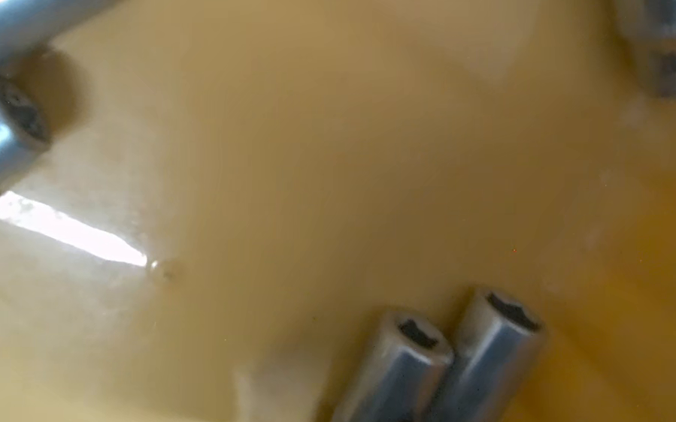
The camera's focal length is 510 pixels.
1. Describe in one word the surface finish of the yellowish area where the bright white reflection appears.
glossy
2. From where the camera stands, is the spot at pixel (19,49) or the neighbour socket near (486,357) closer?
the spot at pixel (19,49)
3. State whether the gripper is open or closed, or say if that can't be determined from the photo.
can't be determined
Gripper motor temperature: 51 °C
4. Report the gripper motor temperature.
51 °C
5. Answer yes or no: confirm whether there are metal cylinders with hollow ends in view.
yes
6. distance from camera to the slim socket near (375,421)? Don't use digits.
ninety-five millimetres
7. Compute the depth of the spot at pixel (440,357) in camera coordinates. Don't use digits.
ninety-three millimetres
